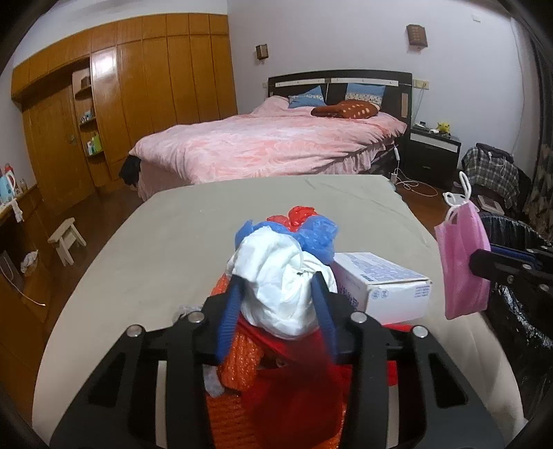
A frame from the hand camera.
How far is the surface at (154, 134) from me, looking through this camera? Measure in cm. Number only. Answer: 146.4
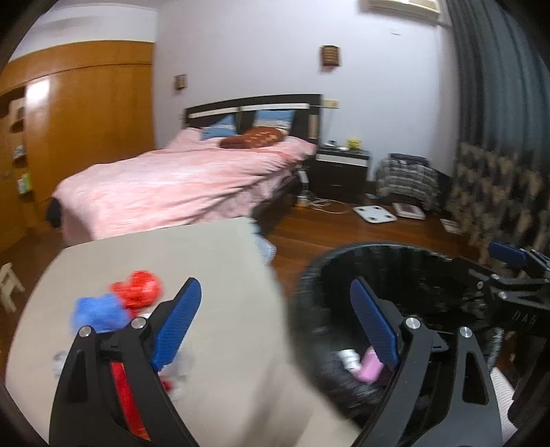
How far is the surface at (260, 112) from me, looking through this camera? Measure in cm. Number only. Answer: 210.1
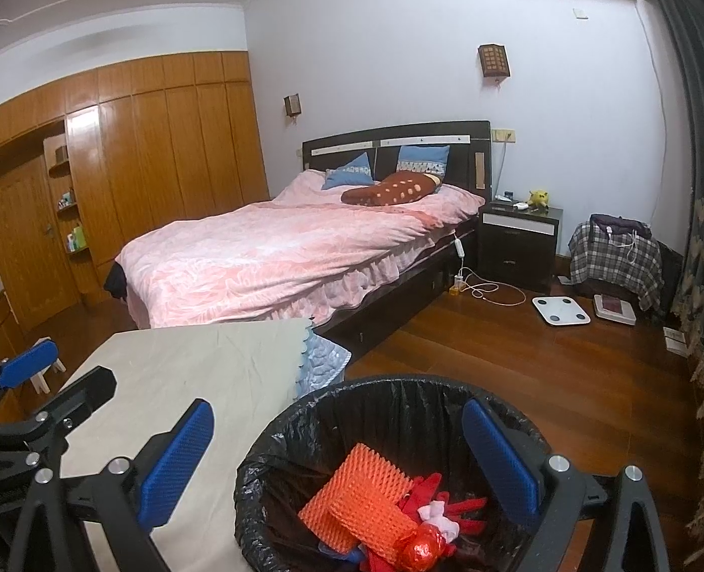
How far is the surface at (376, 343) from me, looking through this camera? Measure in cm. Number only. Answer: 134.5
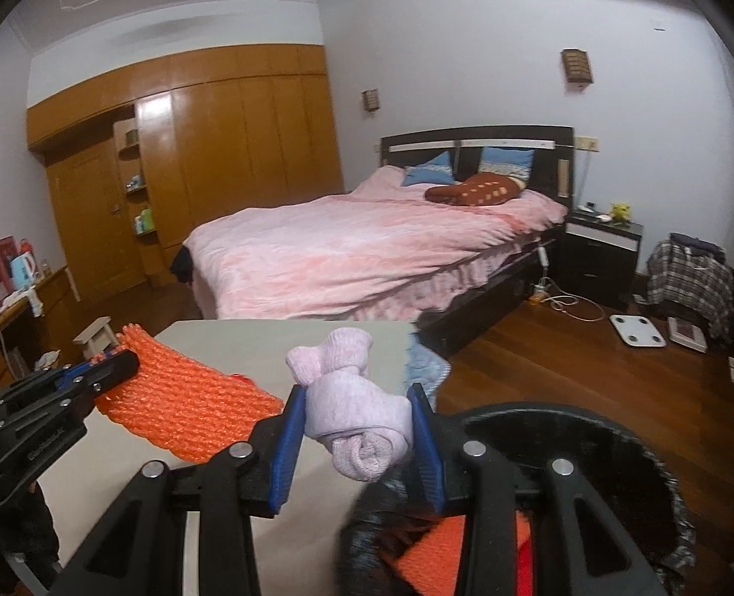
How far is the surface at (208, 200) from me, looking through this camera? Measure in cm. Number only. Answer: 281.5
